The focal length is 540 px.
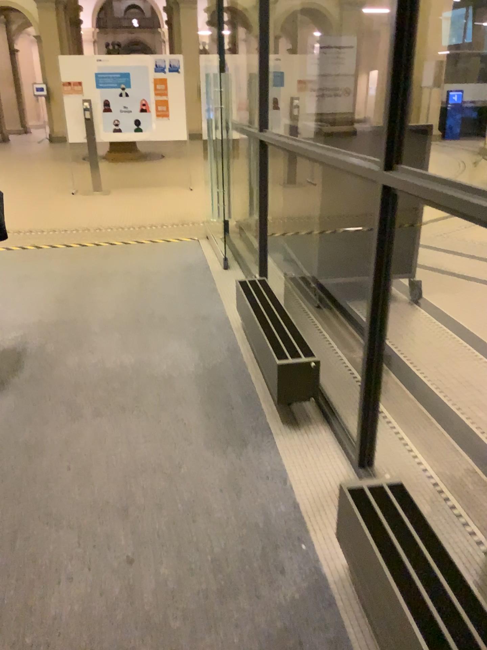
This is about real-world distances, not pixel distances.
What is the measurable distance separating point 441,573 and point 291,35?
4421 mm

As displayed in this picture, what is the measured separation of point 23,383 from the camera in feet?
9.27

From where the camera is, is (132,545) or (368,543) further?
(132,545)

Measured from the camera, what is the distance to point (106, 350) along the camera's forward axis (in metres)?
3.16

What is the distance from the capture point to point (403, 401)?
251 centimetres

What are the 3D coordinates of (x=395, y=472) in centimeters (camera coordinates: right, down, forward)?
(62, 62, 217)

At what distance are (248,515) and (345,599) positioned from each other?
447mm

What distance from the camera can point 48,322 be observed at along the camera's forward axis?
358cm

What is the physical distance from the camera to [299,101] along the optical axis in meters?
4.72

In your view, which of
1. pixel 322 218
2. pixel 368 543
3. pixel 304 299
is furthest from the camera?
pixel 322 218

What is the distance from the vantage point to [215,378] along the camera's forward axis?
2.83 m

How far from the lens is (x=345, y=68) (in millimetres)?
4527

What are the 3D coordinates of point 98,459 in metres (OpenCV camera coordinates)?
(-0.59, 0.58, 2.20)

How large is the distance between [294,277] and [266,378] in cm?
109

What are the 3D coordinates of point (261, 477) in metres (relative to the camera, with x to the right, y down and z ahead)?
(0.07, 0.62, 2.09)

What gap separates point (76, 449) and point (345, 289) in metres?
2.43

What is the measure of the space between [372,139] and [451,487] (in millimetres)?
2973

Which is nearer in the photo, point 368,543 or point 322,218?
point 368,543

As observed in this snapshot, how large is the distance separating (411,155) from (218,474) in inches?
105

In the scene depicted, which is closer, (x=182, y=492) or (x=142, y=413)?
(x=182, y=492)

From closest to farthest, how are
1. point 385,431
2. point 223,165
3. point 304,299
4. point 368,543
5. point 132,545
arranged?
point 368,543 → point 132,545 → point 385,431 → point 304,299 → point 223,165

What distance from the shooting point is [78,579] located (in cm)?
165

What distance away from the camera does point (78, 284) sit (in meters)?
4.28
